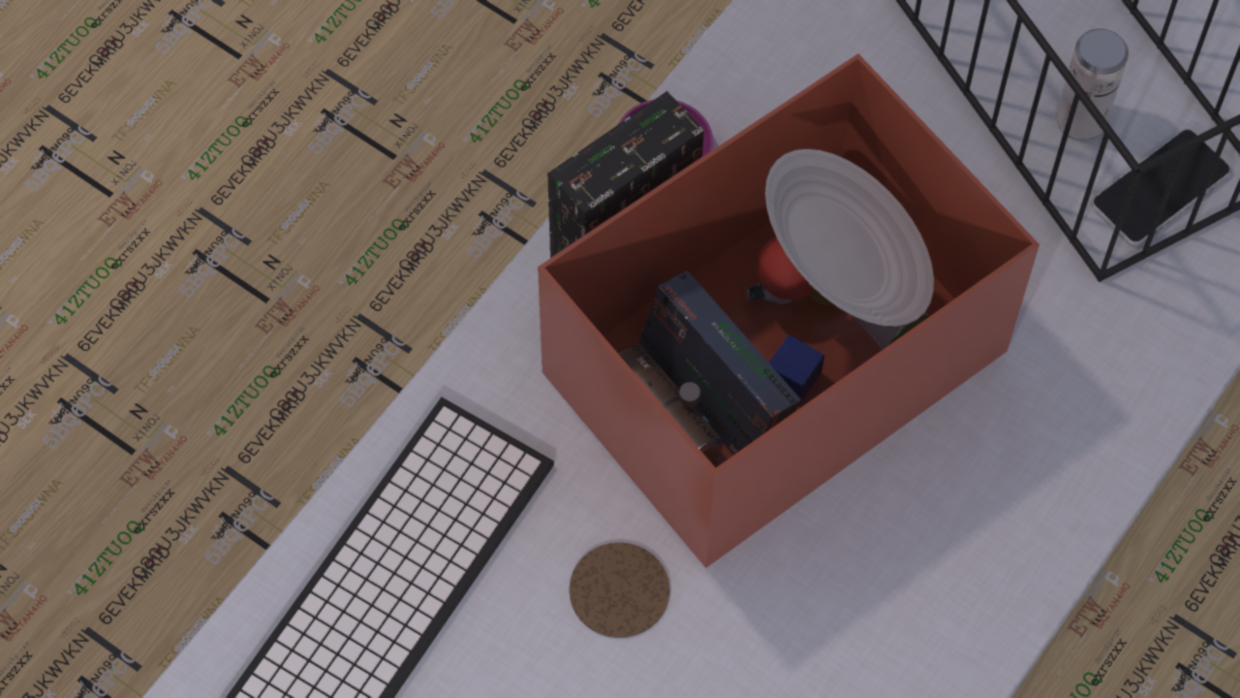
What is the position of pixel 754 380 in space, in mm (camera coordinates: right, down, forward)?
(126, 30, 2556)

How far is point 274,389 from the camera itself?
3.341 meters

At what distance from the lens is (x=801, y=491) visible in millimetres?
2590

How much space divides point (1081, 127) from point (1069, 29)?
13.9 cm

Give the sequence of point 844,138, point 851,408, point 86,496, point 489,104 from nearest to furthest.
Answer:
point 851,408 < point 844,138 < point 86,496 < point 489,104

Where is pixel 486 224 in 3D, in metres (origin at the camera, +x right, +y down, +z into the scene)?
(-0.169, -0.158, 3.446)

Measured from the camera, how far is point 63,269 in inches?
134.35

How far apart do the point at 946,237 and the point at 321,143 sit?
112.1cm

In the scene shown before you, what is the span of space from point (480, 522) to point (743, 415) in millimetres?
269

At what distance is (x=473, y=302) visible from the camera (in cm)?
339.6

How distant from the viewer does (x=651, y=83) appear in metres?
3.542

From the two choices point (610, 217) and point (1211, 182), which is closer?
point (610, 217)

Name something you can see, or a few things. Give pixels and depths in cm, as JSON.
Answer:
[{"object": "coaster", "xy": [619, 589], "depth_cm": 256.4}, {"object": "keyboard", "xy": [400, 563], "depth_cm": 256.4}]

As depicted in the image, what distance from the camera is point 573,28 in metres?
3.579

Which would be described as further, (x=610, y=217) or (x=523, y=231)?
(x=523, y=231)

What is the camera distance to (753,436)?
101.55 inches

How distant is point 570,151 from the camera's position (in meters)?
3.495

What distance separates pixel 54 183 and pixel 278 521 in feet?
1.839
